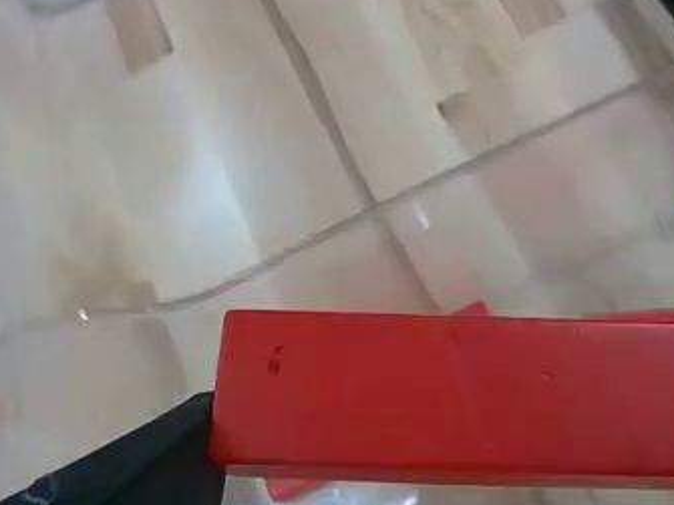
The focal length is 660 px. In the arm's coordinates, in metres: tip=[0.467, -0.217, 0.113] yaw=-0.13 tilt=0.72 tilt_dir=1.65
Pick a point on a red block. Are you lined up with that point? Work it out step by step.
Red block: at (419, 399)
Spot straight below the gripper: (472, 425)
Error right in the image ≈ -0.006 m
Error up in the image ≈ 0.001 m
Image right, in the arm's axes = (cos(yaw), sin(yaw)) = (cos(-0.13), sin(-0.13)) = (0.992, -0.130)
Image up, in the arm's axes = (-sin(yaw), cos(yaw)) = (0.130, 0.992)
Move = error right × image right + error up × image up = -0.006 × (0.992, -0.130) + 0.001 × (0.130, 0.992) = (-0.006, 0.002) m
Goal = tip + move = (0.467, -0.217) + (-0.006, 0.002) = (0.461, -0.215) m
Distance to move = √((-0.006)² + 0.002²) = 0.006 m
Lined up (within 0.02 m)? 0.006 < 0.02, so yes
